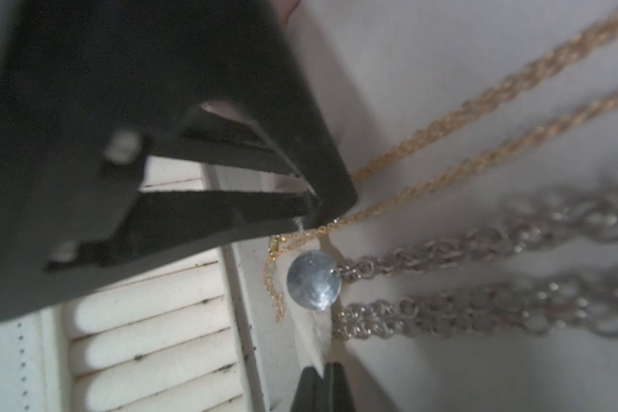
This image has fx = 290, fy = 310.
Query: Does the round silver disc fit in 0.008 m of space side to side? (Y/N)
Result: N.
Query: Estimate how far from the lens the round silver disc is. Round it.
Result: About 0.10 m.
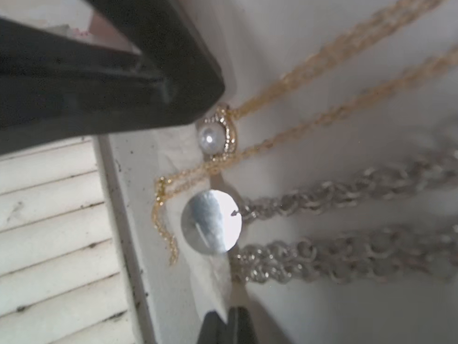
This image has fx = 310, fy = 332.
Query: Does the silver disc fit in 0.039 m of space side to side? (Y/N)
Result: Y.
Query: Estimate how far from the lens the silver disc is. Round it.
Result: About 0.09 m.
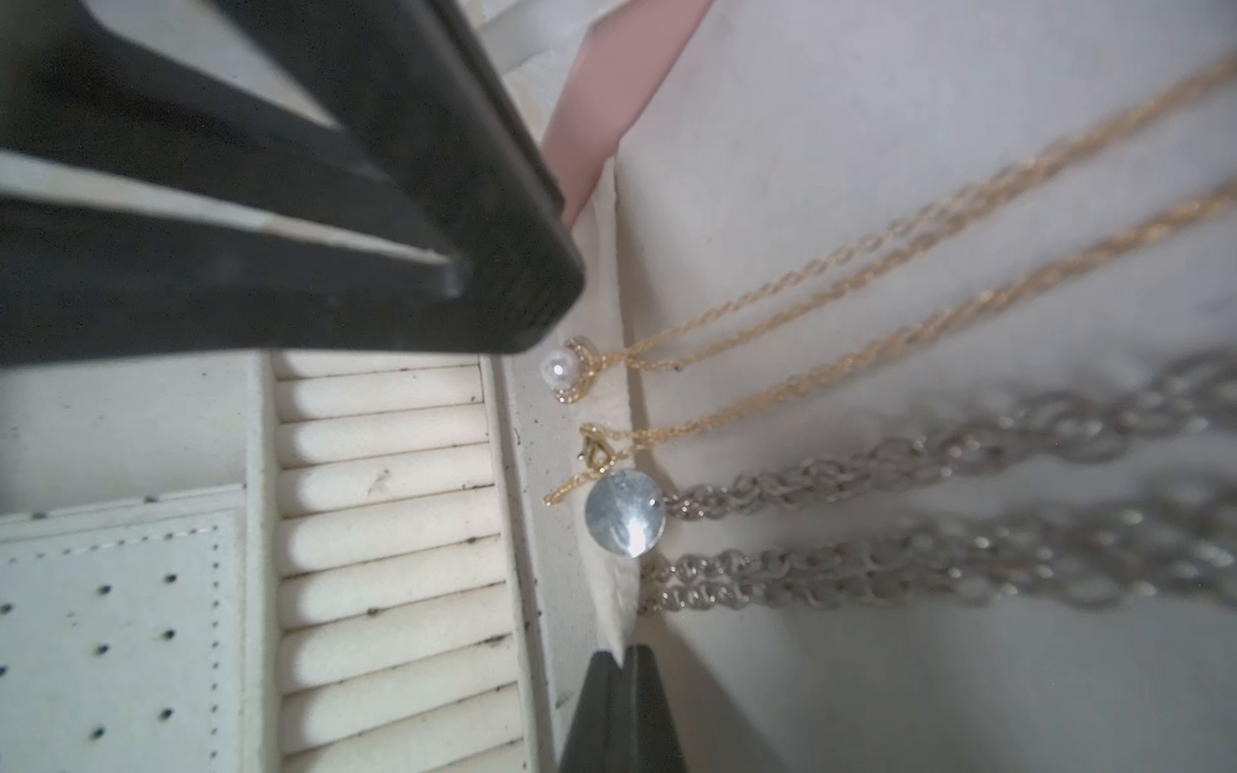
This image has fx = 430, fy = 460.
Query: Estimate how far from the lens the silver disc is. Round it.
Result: About 0.10 m.
